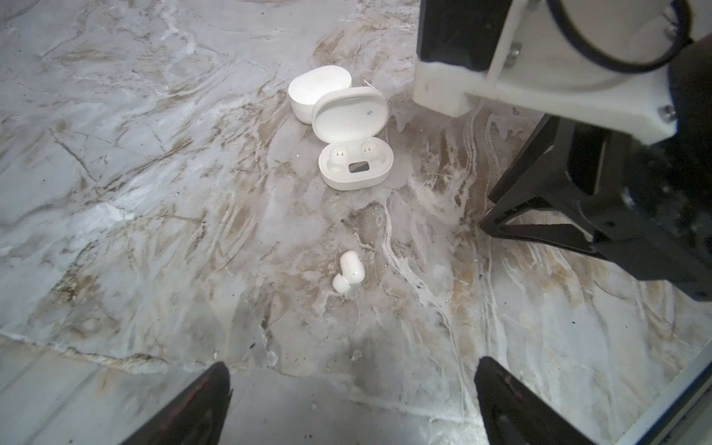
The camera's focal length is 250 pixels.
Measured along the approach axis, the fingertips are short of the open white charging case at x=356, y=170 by 5.1 in.
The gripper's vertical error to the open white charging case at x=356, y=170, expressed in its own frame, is 1.7 in up.
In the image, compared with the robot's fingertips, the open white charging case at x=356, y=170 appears higher.
